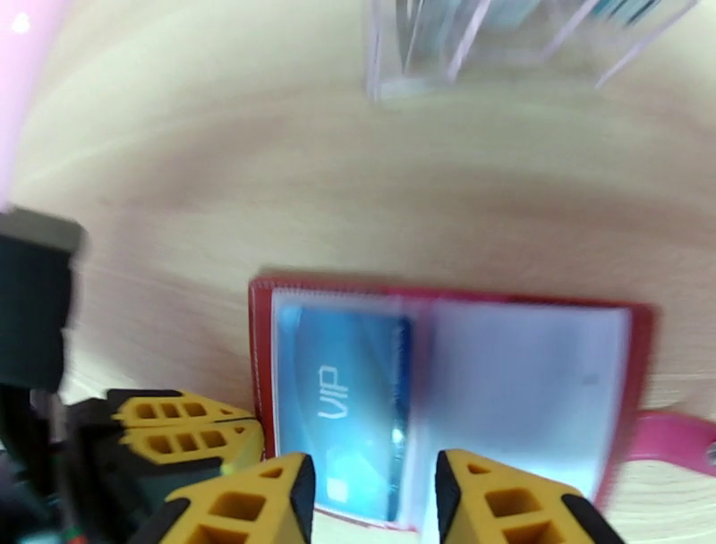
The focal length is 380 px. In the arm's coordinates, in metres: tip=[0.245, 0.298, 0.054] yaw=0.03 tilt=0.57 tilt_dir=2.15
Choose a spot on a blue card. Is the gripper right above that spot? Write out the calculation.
Blue card: at (341, 369)
Going straight down, the gripper lands at: (413, 417)
Offset right in the image ≈ -0.028 m
Offset up in the image ≈ 0.017 m
Image right, in the arm's axes = (cos(yaw), sin(yaw)) = (cos(0.03), sin(0.03)) = (1.000, 0.030)
Image up, in the arm's axes = (-sin(yaw), cos(yaw)) = (-0.030, 1.000)
Move = offset right × image right + offset up × image up = -0.028 × (1.000, 0.030) + 0.017 × (-0.030, 1.000) = (-0.029, 0.016) m
Goal = tip + move = (0.245, 0.298) + (-0.029, 0.016) = (0.216, 0.314) m
Distance to move = √((-0.029)² + 0.016²) = 0.033 m
Lined up (within 0.02 m)? 0.033 ≥ 0.02, so no
